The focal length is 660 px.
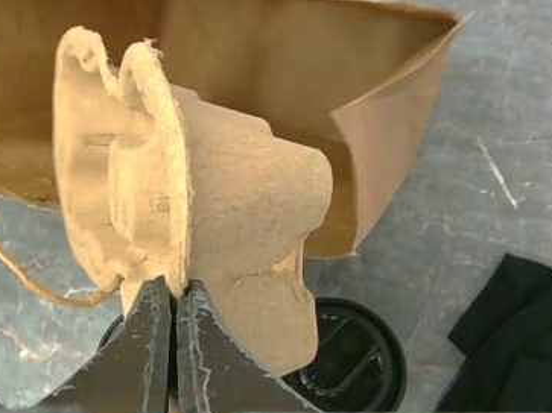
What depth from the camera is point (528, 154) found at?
22.74 inches

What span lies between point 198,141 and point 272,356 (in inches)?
2.49

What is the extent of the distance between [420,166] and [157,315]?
0.488 m

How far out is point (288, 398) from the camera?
79 mm

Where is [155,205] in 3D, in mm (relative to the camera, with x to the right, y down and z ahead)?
(-26, 0, 137)

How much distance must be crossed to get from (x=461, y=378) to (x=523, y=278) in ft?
0.300

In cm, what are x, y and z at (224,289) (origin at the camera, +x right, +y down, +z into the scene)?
(-1.2, 1.9, 15.3)

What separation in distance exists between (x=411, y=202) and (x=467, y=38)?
0.173m

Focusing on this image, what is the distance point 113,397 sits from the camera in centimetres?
7.9

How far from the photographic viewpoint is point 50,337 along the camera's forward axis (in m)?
0.534

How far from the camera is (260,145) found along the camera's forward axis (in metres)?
0.153

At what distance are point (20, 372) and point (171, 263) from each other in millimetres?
457

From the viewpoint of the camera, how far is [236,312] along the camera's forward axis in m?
0.158

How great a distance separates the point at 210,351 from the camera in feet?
0.322

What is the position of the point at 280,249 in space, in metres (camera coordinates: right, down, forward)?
(0.001, 0.011, 0.162)

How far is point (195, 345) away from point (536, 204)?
1.669 feet

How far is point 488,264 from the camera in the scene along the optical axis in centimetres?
54.1

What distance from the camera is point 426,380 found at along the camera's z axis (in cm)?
50.7
